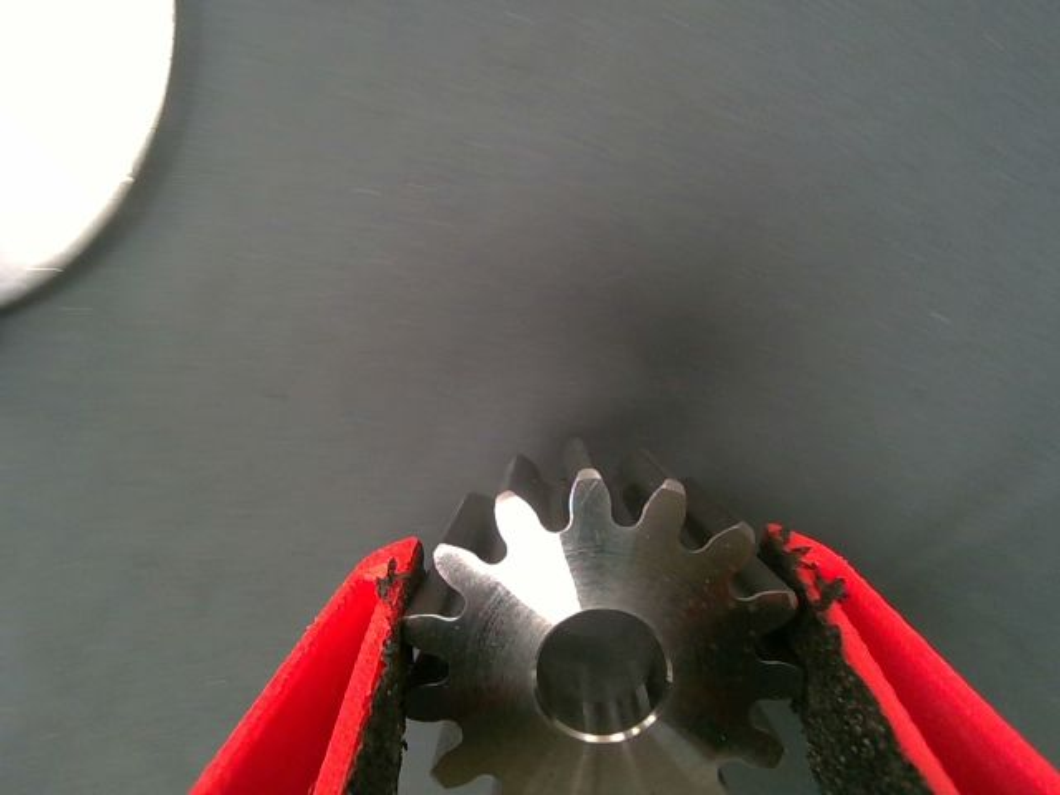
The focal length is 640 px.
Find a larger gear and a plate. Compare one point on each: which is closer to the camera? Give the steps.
Larger gear: at (605, 646), depth ≈ 8.0 cm
Plate: at (67, 133), depth ≈ 12.9 cm
Compare the depths: 8.0 < 12.9
Closer to the camera: larger gear
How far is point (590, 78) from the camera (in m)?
0.14
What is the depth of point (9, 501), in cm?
15.8
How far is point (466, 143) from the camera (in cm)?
14.3
